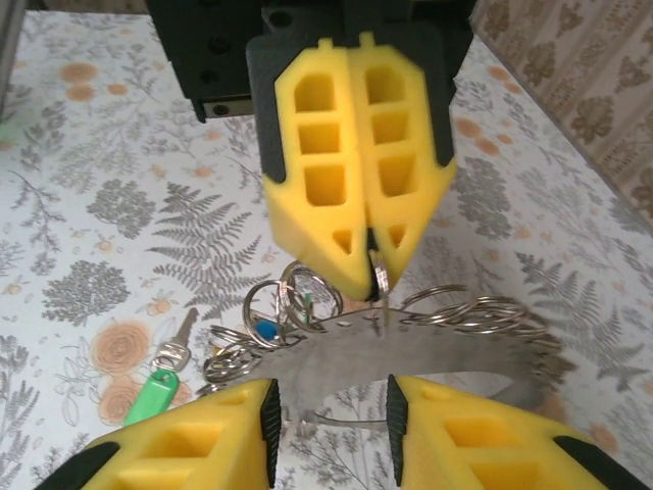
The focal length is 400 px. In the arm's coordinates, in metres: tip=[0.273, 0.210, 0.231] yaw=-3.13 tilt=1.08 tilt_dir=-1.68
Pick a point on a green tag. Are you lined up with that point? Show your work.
Green tag: at (155, 397)
Spot straight below the gripper: (267, 486)
Error right in the image: about -0.083 m
Error up in the image: about 0.054 m
Image right, in the arm's axes = (cos(yaw), sin(yaw)) = (cos(-3.13), sin(-3.13)) = (-1.000, -0.012)
Image up, in the arm's axes = (-sin(yaw), cos(yaw)) = (0.012, -1.000)
Move = error right * image right + error up * image up = -0.083 * (-1.000, -0.012) + 0.054 * (0.012, -1.000) = (0.084, -0.053) m
Goal = tip + move = (0.273, 0.210) + (0.084, -0.053) = (0.357, 0.157) m
Distance to move = sqrt(0.084^2 + (-0.053)^2) = 0.099 m
Lined up (within 0.02 m)? 0.099 >= 0.02, so no
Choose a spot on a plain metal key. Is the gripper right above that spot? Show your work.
Plain metal key: at (173, 352)
Spot straight below the gripper: (267, 486)
Error right in the image: about -0.078 m
Error up in the image: about 0.088 m
Image right, in the arm's axes = (cos(yaw), sin(yaw)) = (cos(-3.13), sin(-3.13)) = (-1.000, -0.012)
Image up, in the arm's axes = (-sin(yaw), cos(yaw)) = (0.012, -1.000)
Move = error right * image right + error up * image up = -0.078 * (-1.000, -0.012) + 0.088 * (0.012, -1.000) = (0.079, -0.087) m
Goal = tip + move = (0.273, 0.210) + (0.079, -0.087) = (0.352, 0.123) m
Distance to move = sqrt(0.079^2 + (-0.087)^2) = 0.118 m
Lined up (within 0.02 m)? 0.118 >= 0.02, so no
